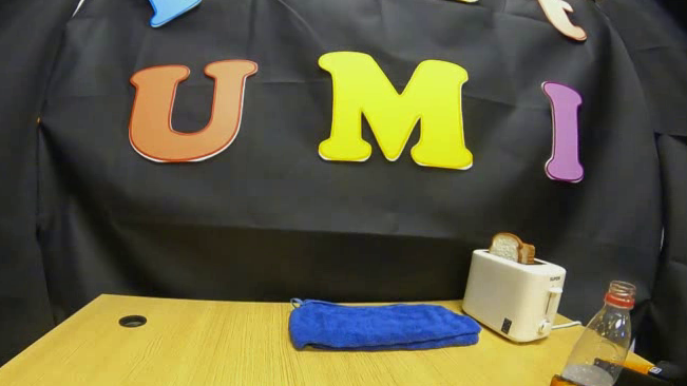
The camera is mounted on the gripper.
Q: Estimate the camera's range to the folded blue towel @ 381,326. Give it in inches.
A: 20.6 in
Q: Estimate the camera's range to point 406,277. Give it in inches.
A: 28.1 in
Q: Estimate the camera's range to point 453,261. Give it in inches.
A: 28.5 in
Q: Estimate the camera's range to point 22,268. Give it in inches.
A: 19.1 in
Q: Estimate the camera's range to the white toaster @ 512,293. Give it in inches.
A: 21.4 in
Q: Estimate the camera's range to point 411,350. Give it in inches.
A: 19.3 in
